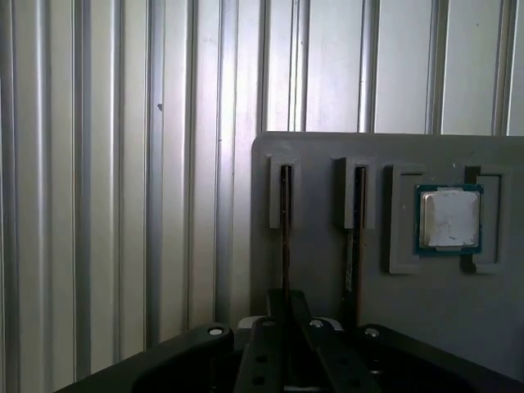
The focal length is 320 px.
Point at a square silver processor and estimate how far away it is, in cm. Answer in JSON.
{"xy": [450, 210], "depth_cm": 16.7}
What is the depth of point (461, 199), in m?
0.166
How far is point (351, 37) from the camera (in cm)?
17.8
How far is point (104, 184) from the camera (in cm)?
17.9
